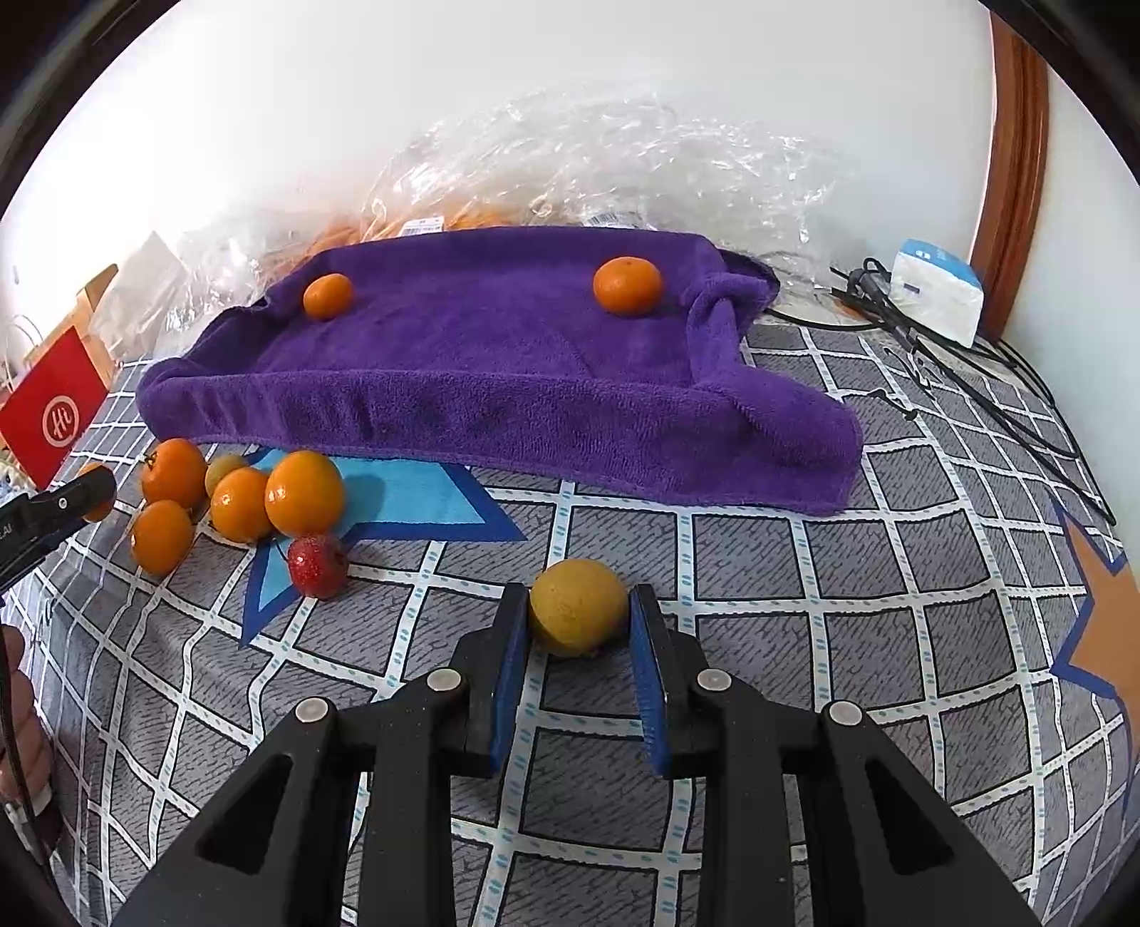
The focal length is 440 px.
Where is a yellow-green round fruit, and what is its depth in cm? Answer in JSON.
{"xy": [579, 606], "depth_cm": 10.9}
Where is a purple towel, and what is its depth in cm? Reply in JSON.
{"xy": [472, 346], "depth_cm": 22.7}
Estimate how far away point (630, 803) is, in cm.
9.0
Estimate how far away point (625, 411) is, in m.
0.14
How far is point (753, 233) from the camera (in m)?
0.32
